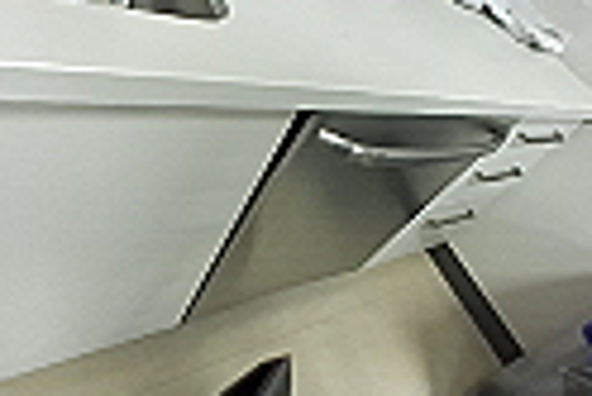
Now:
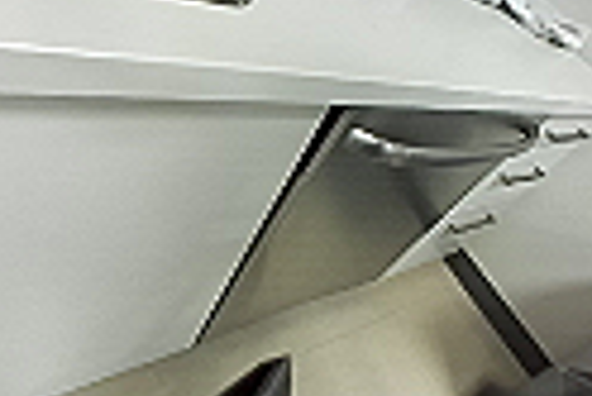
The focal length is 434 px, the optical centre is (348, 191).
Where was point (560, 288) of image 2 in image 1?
[536, 282]
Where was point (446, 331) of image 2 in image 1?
[425, 320]
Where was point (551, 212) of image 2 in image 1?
[529, 209]
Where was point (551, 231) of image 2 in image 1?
[529, 227]
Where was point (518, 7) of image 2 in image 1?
[499, 12]
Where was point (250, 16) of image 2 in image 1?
[226, 30]
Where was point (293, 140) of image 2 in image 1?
[266, 139]
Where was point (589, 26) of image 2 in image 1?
[570, 31]
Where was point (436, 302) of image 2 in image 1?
[417, 292]
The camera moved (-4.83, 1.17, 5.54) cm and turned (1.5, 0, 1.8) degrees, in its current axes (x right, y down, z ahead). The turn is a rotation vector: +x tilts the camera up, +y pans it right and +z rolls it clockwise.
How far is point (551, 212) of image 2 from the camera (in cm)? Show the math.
Same point in image 1: (529, 209)
Lens distortion: small
With the camera's turn undone = (529, 209) rotated by (-1.5, 0, -1.8) degrees = (530, 215)
Shift in x = 530 - 551 = -21 px
Pixels from centre = 530 - 348 = 182 px
Depth = (focal length × move right - pixels from centre × move ahead) / shift = (434 × (-4.83) - 182 × 5.54) / (-21) = (-2096.22 - 1008.28) / (-21) = -3104.5 / (-21) = 147.8 cm
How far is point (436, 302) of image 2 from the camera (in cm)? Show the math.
Same point in image 1: (417, 292)
Lens distortion: small
With the camera's turn undone = (417, 292) rotated by (-1.5, 0, -1.8) degrees = (421, 302)
Shift in x = 421 - 436 = -15 px
Pixels from centre = 421 - 348 = 73 px
Depth = (focal length × move right - pixels from centre × move ahead) / shift = (434 × (-4.83) - 73 × 5.54) / (-15) = (-2096.22 - 404.42) / (-15) = -2500.64 / (-15) = 166.7 cm
